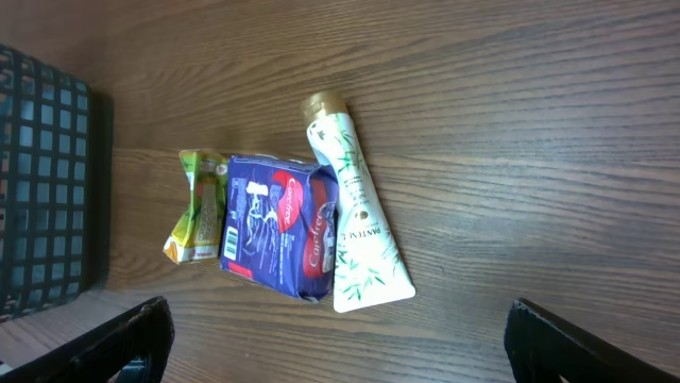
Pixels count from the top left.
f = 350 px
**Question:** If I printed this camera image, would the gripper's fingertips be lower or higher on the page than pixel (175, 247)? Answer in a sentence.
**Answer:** In the camera image, the gripper's fingertips appear lower than pixel (175, 247).

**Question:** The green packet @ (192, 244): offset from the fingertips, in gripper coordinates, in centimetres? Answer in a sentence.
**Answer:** In the tool frame, the offset from the fingertips to the green packet @ (192, 244) is 16.9 cm to the left, 15.1 cm down and 26.3 cm forward.

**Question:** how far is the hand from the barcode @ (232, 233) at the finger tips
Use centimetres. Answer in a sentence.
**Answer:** That's about 28.5 cm.

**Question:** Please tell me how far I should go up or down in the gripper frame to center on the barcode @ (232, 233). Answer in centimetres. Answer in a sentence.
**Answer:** The gripper's vertical error to the barcode @ (232, 233), expressed in its own frame, is 11.9 cm down.

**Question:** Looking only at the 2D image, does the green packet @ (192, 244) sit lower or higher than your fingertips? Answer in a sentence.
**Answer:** In the 2D image, the green packet @ (192, 244) appears higher than the fingertips.

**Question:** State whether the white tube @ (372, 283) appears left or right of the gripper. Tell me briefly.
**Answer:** Easy: right.

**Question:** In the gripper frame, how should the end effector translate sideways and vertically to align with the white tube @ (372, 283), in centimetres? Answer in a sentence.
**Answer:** The alignment correction needed for the white tube @ (372, 283) in the tool frame is 3.1 cm to the right and 13.7 cm down.

